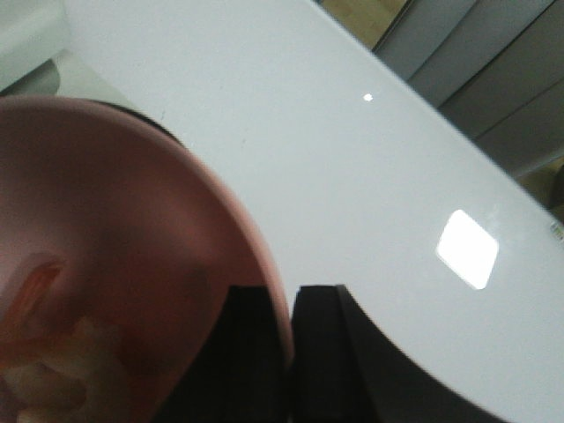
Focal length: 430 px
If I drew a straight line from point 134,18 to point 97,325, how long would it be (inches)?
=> About 15.6 inches.
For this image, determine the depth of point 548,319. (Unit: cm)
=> Roughly 54.8 centimeters.
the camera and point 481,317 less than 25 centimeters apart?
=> no
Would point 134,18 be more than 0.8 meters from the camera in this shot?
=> no
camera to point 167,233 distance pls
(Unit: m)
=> The depth is 0.152 meters.
